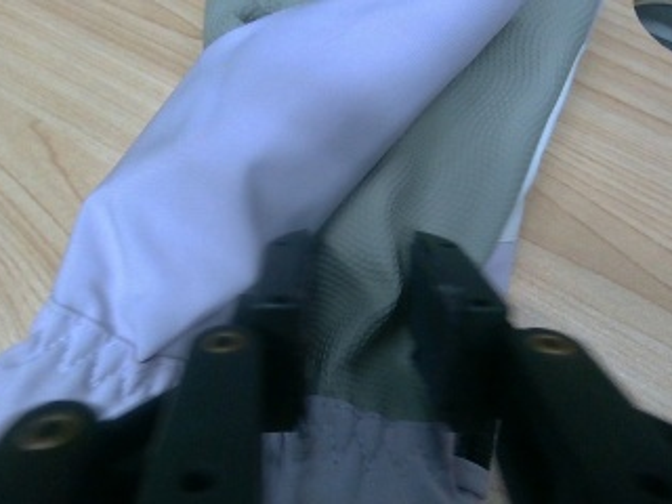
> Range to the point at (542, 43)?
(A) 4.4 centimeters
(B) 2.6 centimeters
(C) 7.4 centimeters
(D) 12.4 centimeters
D
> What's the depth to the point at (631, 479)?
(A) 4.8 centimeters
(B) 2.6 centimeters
A
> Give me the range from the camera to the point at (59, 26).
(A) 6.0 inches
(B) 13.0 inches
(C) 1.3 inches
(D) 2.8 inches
A
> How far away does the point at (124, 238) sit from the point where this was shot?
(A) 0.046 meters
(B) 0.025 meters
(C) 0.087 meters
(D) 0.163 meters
C
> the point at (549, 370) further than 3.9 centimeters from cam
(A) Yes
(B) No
A
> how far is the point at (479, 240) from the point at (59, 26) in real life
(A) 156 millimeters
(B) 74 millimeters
A
